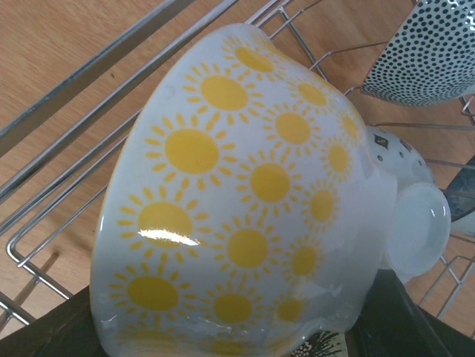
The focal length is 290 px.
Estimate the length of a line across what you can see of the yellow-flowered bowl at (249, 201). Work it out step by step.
Actual span ~ 7.2 cm
Edges: (114, 174), (383, 241)
Span in pixels = sqrt((383 - 114)**2 + (241 - 174)**2) = 277 px
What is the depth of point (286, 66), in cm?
8.1
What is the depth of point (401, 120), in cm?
25.6
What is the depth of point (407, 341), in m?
0.064
